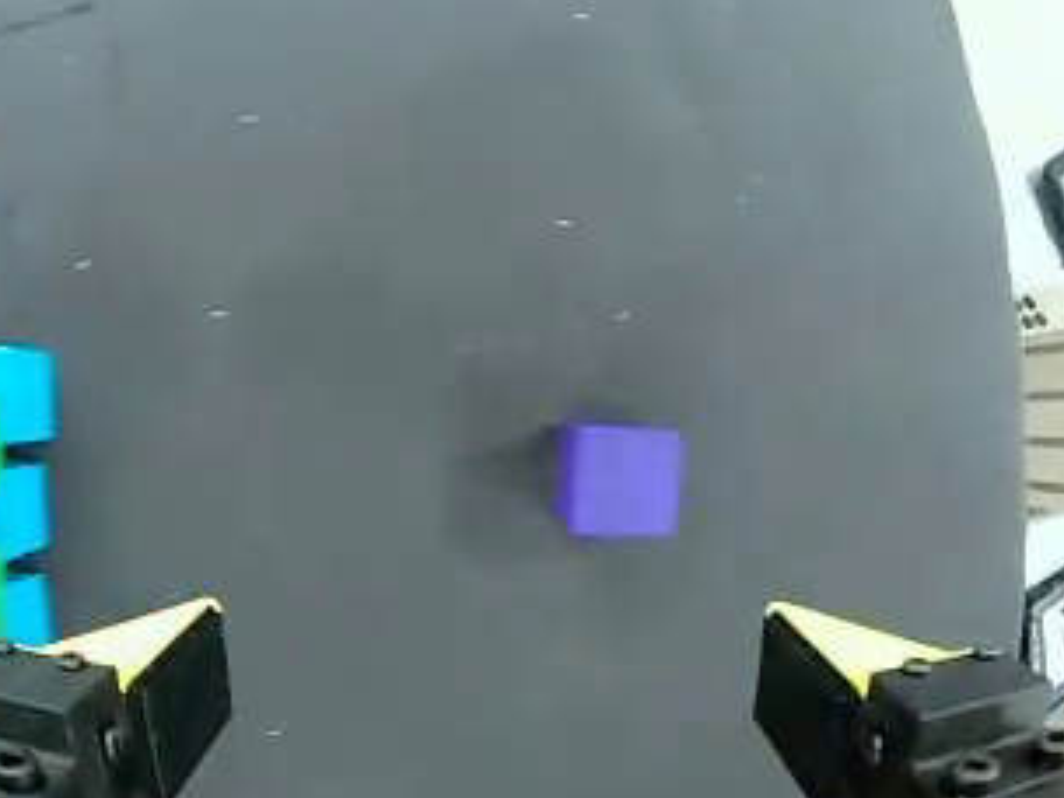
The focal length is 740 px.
**From the camera's view, to reach the purple cube seen at <621, 470>, which way must the blue cube seen at <15, 379> travel horizontally?**
right

**Is the purple cube seen at <621, 470> too wide to fit between the fingers when they open to 5.4 cm?**
nope

